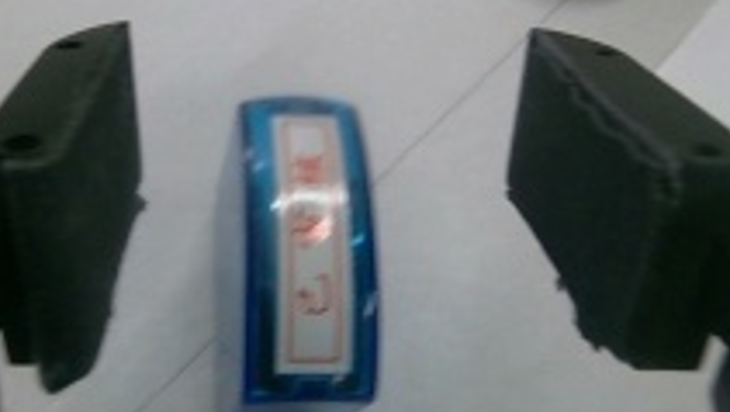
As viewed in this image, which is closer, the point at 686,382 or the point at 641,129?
the point at 641,129

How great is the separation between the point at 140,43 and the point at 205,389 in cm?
8.2

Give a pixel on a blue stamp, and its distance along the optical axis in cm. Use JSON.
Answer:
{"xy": [299, 261], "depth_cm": 10.8}

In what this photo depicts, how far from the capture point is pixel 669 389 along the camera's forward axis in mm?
175

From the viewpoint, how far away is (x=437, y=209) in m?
0.176

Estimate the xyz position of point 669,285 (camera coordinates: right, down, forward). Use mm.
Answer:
(34, 9, 89)

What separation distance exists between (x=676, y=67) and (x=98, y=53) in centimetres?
16.2

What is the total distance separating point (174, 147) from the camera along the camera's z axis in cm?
16.7

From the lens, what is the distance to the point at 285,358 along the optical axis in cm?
10.7

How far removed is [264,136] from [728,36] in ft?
0.514

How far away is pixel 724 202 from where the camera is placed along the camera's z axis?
8.5 cm

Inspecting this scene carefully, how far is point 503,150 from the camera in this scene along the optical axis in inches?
7.33

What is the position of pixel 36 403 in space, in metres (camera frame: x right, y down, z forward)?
(-0.064, 0.038, 0.142)

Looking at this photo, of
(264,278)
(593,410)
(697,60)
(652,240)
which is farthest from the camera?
(697,60)

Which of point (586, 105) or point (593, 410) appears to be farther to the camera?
point (593, 410)

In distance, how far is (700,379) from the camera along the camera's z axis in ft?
0.581

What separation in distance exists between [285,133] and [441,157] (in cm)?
7.4

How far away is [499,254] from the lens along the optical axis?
0.176 m
